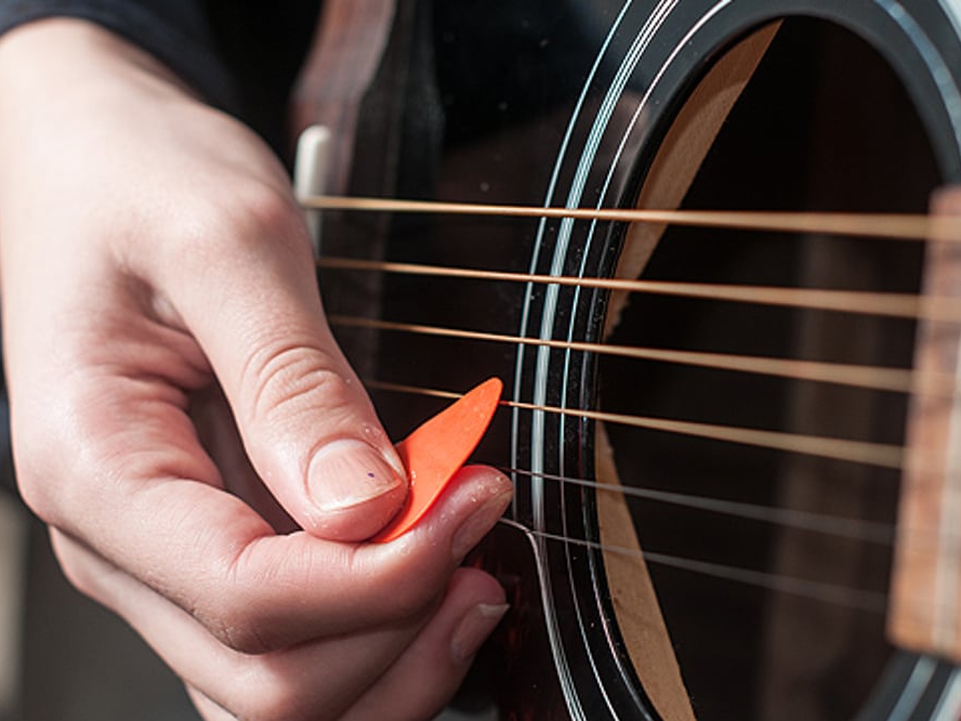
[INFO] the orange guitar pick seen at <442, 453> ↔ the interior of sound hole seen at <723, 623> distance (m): 0.111
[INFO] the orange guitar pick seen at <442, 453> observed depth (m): 0.168
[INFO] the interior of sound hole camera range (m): 0.265
